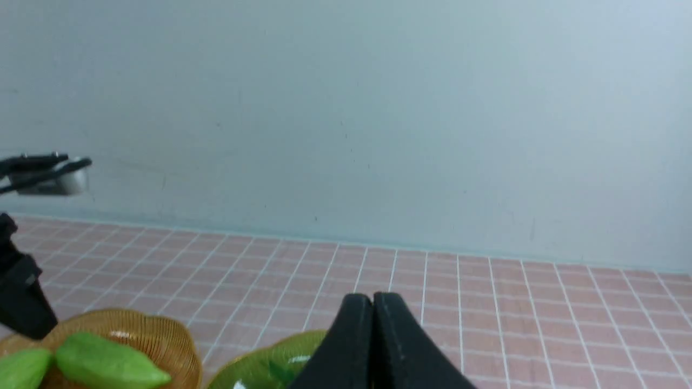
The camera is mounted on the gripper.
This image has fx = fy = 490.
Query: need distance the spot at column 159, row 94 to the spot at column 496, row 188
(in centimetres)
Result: 51.3
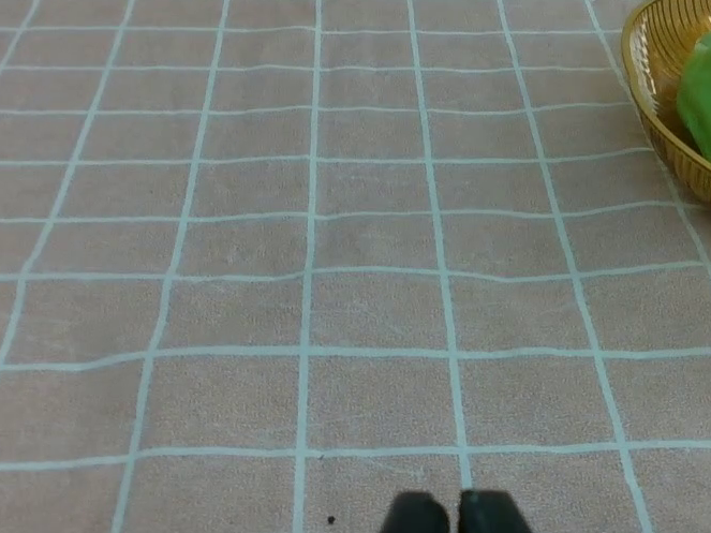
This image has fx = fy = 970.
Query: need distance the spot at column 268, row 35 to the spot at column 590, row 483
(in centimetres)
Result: 29.0
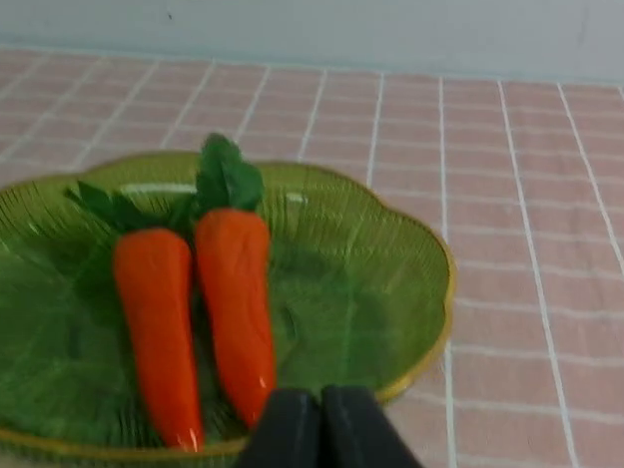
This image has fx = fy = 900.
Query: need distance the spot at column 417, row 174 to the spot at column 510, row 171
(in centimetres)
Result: 6.2
